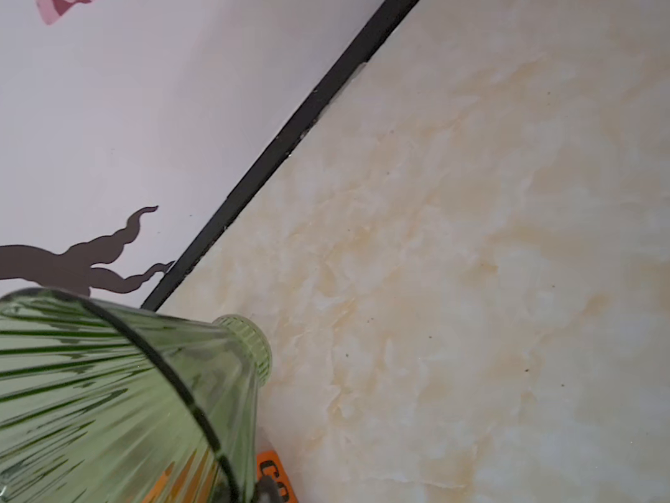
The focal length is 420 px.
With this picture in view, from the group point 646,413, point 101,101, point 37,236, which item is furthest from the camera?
point 37,236

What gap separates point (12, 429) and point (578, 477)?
0.916 feet

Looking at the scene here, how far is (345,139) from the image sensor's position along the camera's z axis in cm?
35.5

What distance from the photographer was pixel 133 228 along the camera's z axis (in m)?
0.422

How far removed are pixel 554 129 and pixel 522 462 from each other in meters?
0.184

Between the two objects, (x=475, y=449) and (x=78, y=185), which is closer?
(x=475, y=449)

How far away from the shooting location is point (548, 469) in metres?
0.267

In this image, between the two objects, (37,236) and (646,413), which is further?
(37,236)

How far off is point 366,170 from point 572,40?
13.9 centimetres

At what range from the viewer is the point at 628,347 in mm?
256

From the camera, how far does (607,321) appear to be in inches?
10.28

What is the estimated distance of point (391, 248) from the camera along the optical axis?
32.6 centimetres

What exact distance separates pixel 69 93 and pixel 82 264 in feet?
0.664

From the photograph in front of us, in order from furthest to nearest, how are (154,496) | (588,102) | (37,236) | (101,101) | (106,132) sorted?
(37,236)
(106,132)
(101,101)
(588,102)
(154,496)

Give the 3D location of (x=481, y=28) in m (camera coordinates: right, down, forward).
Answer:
(0.092, -0.138, 0.309)

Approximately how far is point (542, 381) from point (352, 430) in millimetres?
132

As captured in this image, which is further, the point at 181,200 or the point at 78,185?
the point at 181,200

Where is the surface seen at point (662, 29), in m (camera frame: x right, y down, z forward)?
(0.164, -0.107, 0.263)

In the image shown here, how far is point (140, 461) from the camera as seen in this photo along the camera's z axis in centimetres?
12.6

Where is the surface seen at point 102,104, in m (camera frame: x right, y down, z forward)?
(-0.187, -0.112, 0.309)

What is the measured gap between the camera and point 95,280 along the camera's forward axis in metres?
0.449

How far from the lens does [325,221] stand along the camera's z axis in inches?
14.05

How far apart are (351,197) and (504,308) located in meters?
0.132
